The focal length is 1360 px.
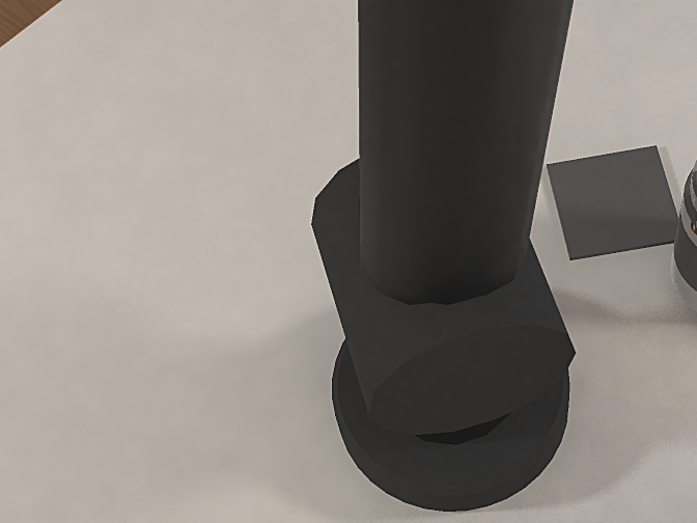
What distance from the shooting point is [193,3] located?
40.95 inches

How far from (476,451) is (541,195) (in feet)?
0.678

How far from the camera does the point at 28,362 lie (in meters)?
0.897

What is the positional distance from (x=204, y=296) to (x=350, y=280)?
23.6 cm

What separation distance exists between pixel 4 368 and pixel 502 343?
0.385m

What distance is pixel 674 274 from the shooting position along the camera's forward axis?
856mm

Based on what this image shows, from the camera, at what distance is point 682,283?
2.777 feet

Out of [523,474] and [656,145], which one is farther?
[656,145]

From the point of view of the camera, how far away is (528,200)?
61.0cm

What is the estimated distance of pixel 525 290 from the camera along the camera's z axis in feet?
2.179

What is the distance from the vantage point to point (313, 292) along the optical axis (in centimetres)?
90.0

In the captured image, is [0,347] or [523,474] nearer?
[523,474]

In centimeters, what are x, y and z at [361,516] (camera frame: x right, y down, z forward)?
(0.8, 15.3, 81.8)

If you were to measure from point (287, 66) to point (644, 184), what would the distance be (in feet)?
0.898

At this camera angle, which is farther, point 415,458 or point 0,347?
point 0,347

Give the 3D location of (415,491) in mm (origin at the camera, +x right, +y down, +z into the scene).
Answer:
(39, 133, 790)

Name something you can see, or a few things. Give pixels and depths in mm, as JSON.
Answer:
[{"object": "tile", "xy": [613, 202], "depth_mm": 904}]

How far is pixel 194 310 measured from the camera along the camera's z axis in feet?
2.963
